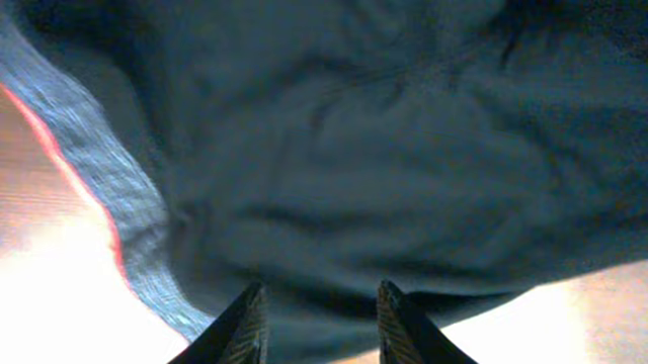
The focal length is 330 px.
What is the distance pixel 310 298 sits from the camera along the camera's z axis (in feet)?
0.738

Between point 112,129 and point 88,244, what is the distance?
8.1cm

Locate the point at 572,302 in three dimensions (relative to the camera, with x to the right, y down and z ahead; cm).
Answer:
(19.5, 9.5, 25.6)

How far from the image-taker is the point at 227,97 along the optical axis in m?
0.185

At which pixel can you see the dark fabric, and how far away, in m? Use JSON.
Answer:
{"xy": [385, 173], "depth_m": 0.207}

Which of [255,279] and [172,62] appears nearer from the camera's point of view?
[172,62]

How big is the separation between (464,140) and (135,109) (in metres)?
0.194

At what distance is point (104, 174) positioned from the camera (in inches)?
7.33

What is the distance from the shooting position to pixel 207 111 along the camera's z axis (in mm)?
186

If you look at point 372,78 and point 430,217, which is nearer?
point 372,78

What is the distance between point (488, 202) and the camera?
0.715ft

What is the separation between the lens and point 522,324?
25.8 cm

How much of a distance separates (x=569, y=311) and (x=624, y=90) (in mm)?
170

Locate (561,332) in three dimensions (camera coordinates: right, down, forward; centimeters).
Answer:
(19.1, 12.1, 26.4)

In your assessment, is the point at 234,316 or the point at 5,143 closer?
the point at 234,316

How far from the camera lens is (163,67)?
0.581 feet

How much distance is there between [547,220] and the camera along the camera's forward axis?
0.740 feet

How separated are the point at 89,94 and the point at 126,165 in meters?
0.041
